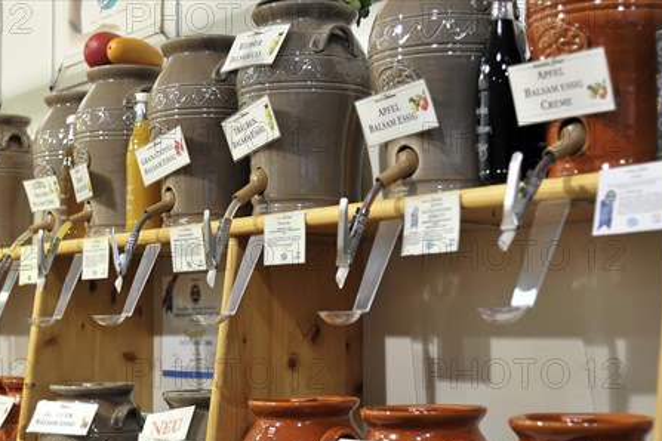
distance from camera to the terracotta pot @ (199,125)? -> 2.7 metres
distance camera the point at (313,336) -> 2.7 metres
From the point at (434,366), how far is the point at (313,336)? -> 0.2 metres
